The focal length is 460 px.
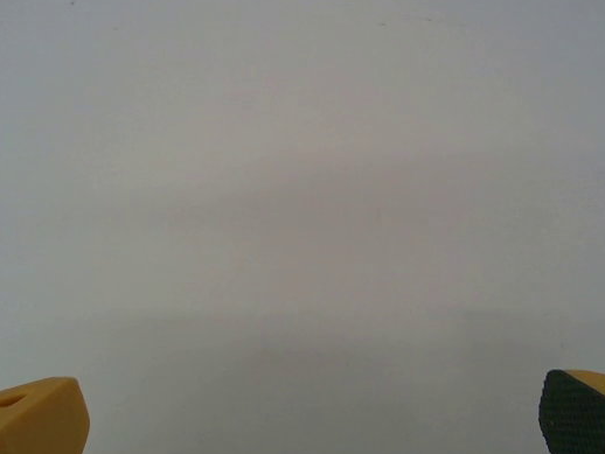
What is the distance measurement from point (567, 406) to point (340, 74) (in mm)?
175

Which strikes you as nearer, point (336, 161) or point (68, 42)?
point (336, 161)

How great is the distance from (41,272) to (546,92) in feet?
0.738

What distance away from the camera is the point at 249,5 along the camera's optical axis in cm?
25.8

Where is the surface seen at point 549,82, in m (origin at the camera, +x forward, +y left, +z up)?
(0.213, -0.119, 0.070)

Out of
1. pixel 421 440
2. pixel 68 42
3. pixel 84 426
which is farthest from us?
pixel 68 42

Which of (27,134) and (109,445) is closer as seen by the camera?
(109,445)

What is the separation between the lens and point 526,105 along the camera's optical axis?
204 millimetres

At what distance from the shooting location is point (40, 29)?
24.9 cm

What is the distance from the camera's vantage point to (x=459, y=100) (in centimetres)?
20.6

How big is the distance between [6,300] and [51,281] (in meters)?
0.015

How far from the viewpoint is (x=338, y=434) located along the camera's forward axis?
0.416 feet

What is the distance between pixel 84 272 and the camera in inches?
6.32

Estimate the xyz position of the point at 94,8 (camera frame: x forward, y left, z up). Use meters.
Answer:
(0.260, 0.118, 0.124)

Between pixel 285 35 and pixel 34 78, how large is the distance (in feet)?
0.411

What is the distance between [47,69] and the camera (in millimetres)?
228

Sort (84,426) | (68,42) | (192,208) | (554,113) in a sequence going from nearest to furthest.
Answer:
(84,426), (192,208), (554,113), (68,42)

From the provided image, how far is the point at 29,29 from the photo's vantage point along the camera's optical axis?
24.9 centimetres

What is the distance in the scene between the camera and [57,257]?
16.4cm

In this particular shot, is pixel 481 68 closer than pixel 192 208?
No

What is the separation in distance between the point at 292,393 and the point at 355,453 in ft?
0.078

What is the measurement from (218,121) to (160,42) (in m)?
0.072

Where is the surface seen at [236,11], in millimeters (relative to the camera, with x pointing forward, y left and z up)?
(255, 37, 121)
